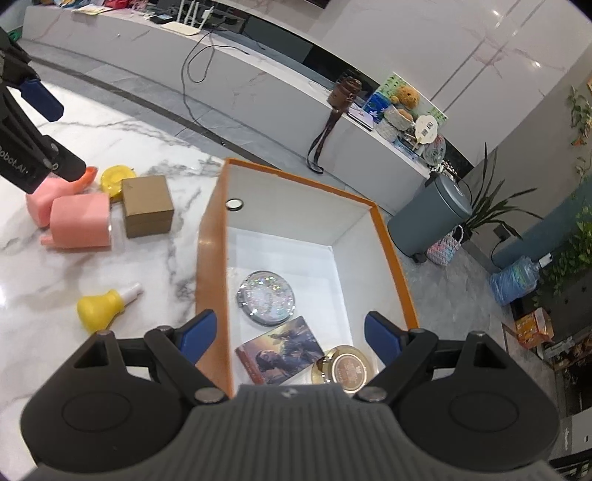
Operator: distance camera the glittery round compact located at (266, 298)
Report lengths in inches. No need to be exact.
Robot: 13 inches
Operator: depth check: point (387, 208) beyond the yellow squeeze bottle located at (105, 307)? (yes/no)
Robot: Yes
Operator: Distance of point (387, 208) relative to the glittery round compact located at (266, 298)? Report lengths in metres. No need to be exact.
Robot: 1.24 metres
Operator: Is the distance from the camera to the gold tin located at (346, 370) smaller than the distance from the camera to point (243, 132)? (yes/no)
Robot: Yes
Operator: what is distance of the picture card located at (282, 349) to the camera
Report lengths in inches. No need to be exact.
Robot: 11 inches
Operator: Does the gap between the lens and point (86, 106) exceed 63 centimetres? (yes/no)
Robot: No
